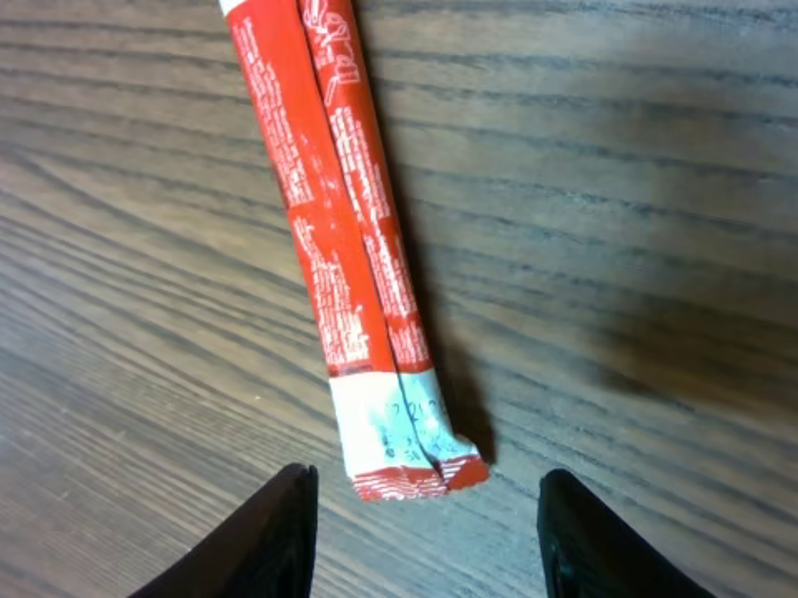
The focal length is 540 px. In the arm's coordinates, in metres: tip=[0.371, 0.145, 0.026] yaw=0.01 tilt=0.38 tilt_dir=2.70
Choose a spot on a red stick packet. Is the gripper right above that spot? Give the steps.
Red stick packet: at (409, 462)
Spot straight below the gripper: (481, 411)
Error right in the picture ~ -0.013 m
Error up in the picture ~ -0.010 m
Picture right, in the arm's axes = (cos(yaw), sin(yaw)) = (cos(0.01), sin(0.01)) = (1.000, 0.010)
Picture up, in the arm's axes = (-sin(yaw), cos(yaw)) = (-0.010, 1.000)
Move = error right * picture right + error up * picture up = -0.013 * (1.000, 0.010) + (-0.010) * (-0.010, 1.000) = (-0.013, -0.010) m
Target = tip + move = (0.371, 0.145) + (-0.013, -0.010) = (0.358, 0.135) m
Distance to move = sqrt((-0.013)**2 + (-0.010)**2) = 0.016 m
Lined up (within 0.02 m)? 0.016 < 0.02, so yes
